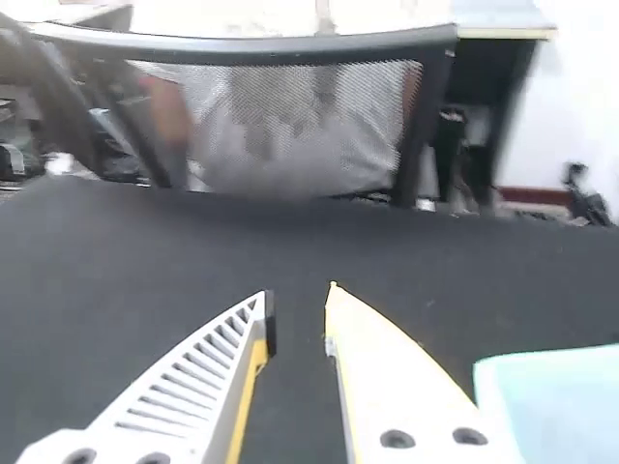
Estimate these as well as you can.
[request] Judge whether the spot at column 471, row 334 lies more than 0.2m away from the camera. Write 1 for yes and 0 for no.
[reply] 1
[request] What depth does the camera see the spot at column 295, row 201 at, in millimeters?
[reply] About 463mm.
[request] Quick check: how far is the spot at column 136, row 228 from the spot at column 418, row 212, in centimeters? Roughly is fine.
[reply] That's roughly 28cm.
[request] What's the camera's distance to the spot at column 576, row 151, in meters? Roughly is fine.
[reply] Estimated at 1.55m.
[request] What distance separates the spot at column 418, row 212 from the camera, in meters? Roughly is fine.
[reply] That's 0.45m.
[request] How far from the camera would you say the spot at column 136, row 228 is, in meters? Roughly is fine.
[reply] 0.43m or so.
